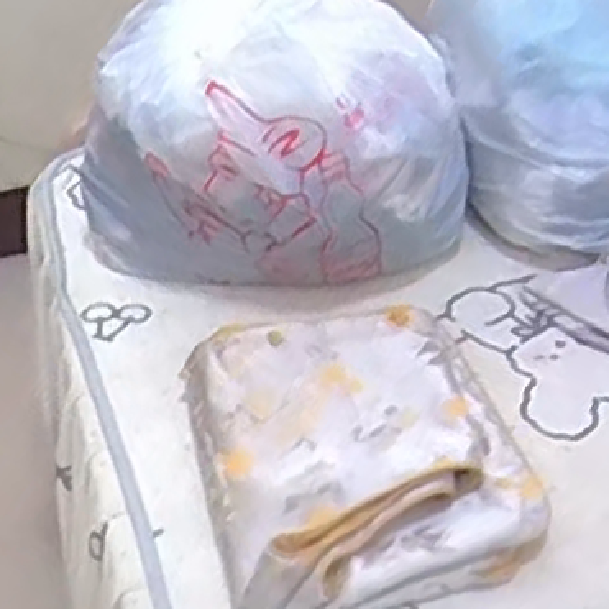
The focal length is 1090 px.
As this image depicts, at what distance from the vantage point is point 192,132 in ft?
2.966

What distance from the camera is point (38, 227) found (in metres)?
1.178

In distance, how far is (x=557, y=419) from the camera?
2.911ft

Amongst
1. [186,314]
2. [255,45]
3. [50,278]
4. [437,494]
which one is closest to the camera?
[437,494]

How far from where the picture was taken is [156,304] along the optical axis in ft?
3.337

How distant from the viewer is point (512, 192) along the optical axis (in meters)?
1.029

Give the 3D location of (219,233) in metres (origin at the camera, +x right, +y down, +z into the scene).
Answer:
(-0.075, -0.062, 0.975)

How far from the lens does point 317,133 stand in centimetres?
88.7

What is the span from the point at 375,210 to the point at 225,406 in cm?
22.6

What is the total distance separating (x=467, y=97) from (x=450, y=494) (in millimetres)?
407

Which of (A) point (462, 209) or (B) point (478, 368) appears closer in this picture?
(B) point (478, 368)

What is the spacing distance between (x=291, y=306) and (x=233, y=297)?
0.055m

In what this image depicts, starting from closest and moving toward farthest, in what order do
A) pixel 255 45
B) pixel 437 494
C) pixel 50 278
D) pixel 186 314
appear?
pixel 437 494 < pixel 255 45 < pixel 186 314 < pixel 50 278

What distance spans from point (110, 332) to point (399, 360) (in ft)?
0.908

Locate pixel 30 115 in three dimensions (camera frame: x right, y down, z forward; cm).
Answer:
(-42.1, -28.9, 172.7)

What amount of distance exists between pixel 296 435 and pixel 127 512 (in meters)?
0.143

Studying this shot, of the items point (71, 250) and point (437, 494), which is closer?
point (437, 494)

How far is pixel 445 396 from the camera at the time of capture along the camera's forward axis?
0.854m

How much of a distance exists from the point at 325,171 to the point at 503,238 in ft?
0.771

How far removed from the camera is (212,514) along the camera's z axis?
0.805 m

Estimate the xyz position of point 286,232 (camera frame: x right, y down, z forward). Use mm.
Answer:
(-15, -62, 949)

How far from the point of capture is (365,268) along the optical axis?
3.318 feet

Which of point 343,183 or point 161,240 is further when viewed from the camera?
point 161,240
